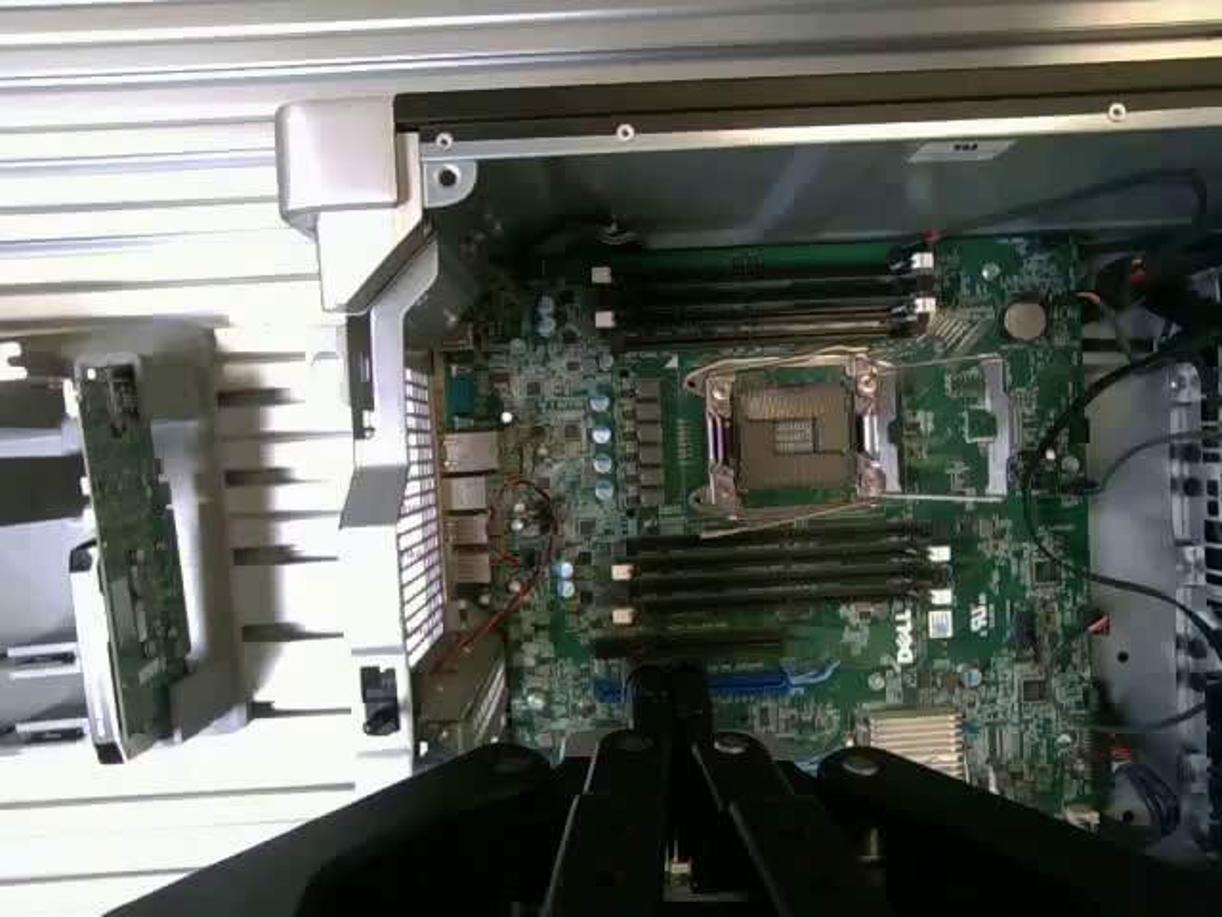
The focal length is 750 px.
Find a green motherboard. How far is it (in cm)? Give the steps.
Location: (884, 610)
Opposite edges: (471, 541), (1023, 525)
Size in pixels = √((1023 − 471)² + (541 − 525)²) = 552 px
Real size ≈ 26.3 cm
Depth = focal length × real size / size in pixels = 750 × 26.3 / 552 = 35.7 cm
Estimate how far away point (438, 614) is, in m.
0.31
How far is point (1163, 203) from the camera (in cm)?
30.3
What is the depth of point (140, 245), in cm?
37.1
